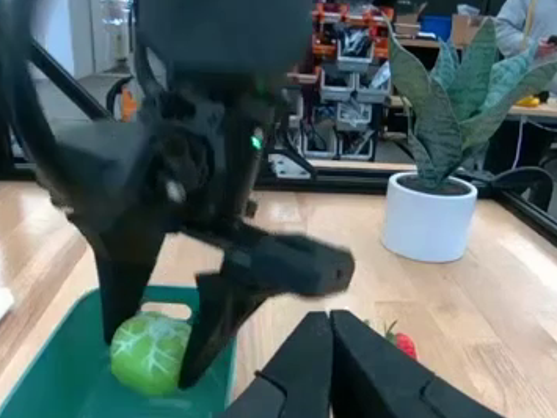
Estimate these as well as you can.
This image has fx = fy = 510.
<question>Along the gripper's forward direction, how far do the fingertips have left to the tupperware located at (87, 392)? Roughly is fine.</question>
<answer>About 17 cm along the axis.</answer>
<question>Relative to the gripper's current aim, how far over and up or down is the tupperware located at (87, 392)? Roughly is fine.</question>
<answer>Roughly 13 cm left and 14 cm down.</answer>
